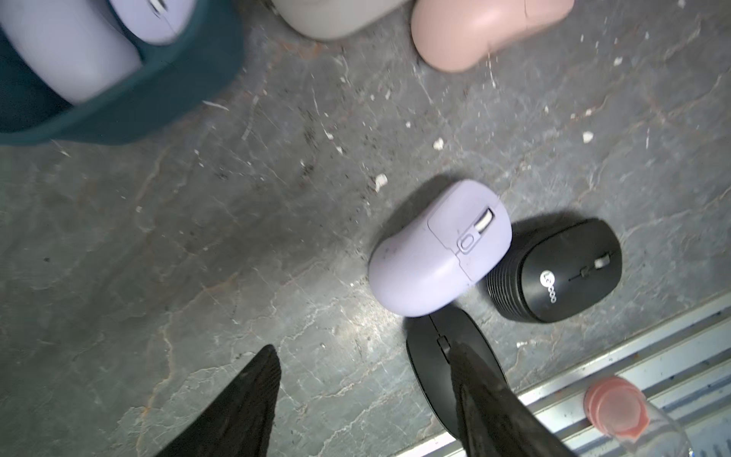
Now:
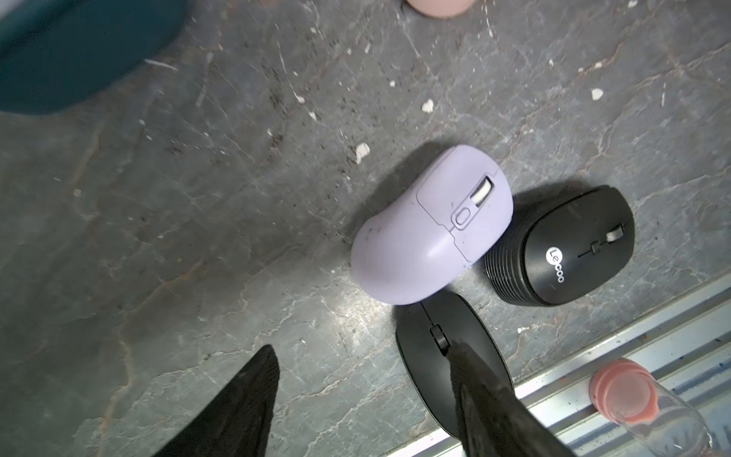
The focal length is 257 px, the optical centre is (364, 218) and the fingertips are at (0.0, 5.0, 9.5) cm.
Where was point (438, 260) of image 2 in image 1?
[445, 278]
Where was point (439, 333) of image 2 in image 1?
[445, 343]
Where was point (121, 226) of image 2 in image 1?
[173, 239]
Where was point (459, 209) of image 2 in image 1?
[464, 235]
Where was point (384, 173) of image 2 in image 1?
[400, 200]
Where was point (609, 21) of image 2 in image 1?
[597, 75]
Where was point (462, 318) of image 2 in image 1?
[465, 331]
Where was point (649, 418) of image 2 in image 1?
[638, 433]
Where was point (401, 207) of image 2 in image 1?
[413, 231]
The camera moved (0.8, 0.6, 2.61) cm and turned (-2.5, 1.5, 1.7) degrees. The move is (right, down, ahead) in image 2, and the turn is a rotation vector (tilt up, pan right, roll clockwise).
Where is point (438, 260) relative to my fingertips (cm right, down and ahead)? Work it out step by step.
Same point in image 1: (445, 278)
Lens distortion: small
With the camera's turn undone = (445, 278) rotated by (2.5, -1.5, -1.7) degrees = (439, 264)
Shift in y = 264 - 260 = 4 px, too small to triangulate
Depth ≈ 14.3 cm
Right of the camera = (x - centre x) × depth / focal length = (438 - 364) × 14.3 / 257 = 4.1 cm
Down from the camera = (y - centre y) × depth / focal length = (260 - 218) × 14.3 / 257 = 2.3 cm
From the fingertips = (right, down, depth) - fingertips = (4.1, 2.3, 14.3) - (0.0, 5.0, 9.5) = (4.1, -2.7, 4.8) cm
Between the fingers? no
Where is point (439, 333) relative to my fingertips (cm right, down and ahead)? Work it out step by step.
Same point in image 1: (445, 343)
Lens distortion: small
With the camera's turn undone = (445, 343) rotated by (2.5, -1.5, -1.7) degrees = (440, 326)
Shift in y = 326 - 333 = -7 px, too small to triangulate
Depth ≈ 16.3 cm
Right of the camera ≈ 4.7 cm
Down from the camera ≈ 6.8 cm
From the fingertips = (right, down, depth) - fingertips = (4.7, 6.8, 16.3) - (0.0, 5.0, 9.5) = (4.7, 1.8, 6.8) cm
Between the fingers? no
